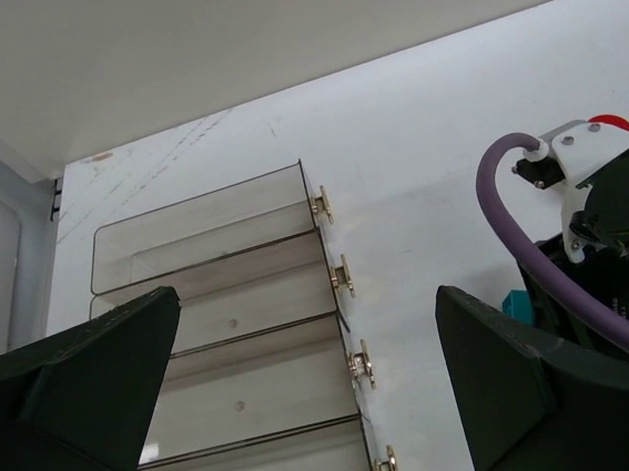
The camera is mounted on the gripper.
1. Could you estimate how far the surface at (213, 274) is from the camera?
Roughly 45.3 cm.
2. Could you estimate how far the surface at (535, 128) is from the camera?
Roughly 44.9 cm.
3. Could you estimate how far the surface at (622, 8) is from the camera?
Roughly 50.0 cm.
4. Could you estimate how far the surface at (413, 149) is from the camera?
Roughly 47.4 cm.
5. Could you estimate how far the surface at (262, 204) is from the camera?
Roughly 48.5 cm.
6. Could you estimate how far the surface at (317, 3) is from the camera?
Roughly 48.6 cm.
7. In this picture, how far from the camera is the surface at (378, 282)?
Somewhere near 40.8 cm.
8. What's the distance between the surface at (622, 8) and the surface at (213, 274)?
About 55.4 cm, straight-line.
